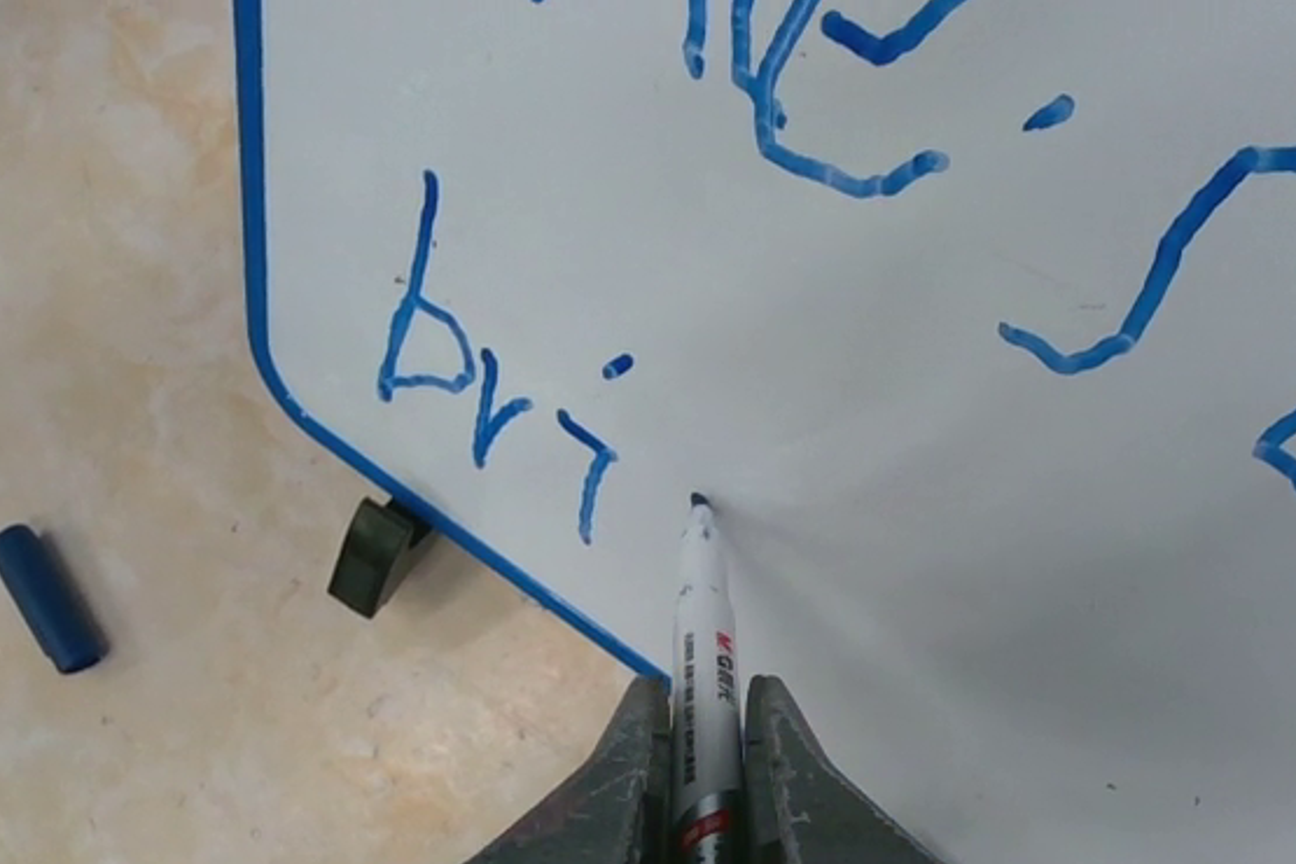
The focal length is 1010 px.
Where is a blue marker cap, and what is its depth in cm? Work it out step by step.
Position in the image: (29, 566)
Edges: (6, 528), (84, 666)
Span in pixels = sqrt((84 - 6)^2 + (666 - 528)^2) = 159 px
True span ≈ 4.3 cm
Depth = focal length * true span / span in pixels = 1010 * 4.3 / 159 = 27.3 cm
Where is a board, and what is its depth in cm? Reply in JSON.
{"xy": [1157, 325], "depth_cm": 13.7}
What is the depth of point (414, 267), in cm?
19.9
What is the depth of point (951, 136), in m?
0.136
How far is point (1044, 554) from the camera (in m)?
0.167
